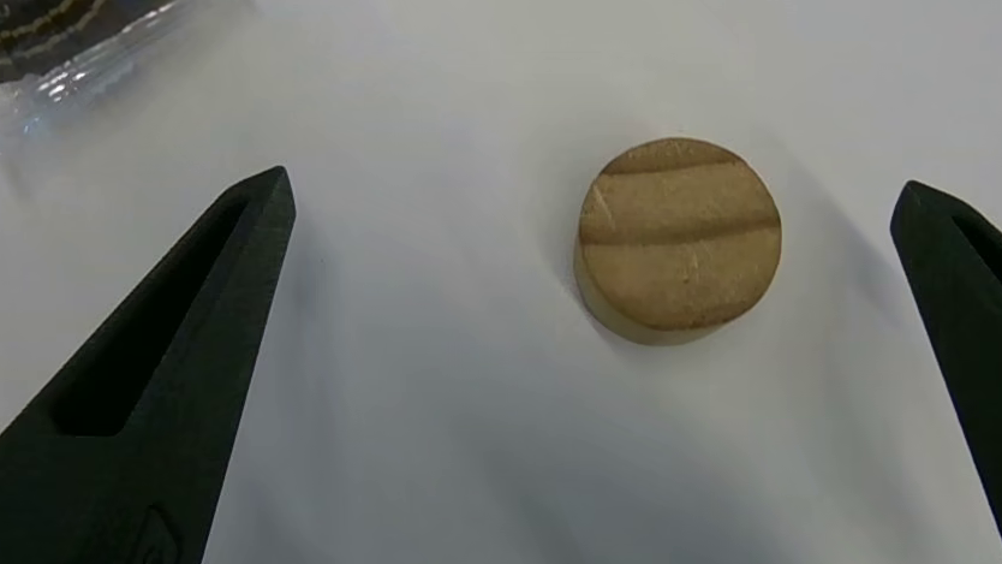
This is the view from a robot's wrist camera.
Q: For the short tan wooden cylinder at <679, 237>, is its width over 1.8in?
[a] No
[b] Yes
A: a
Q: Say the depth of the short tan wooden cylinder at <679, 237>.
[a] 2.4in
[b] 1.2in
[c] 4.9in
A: c
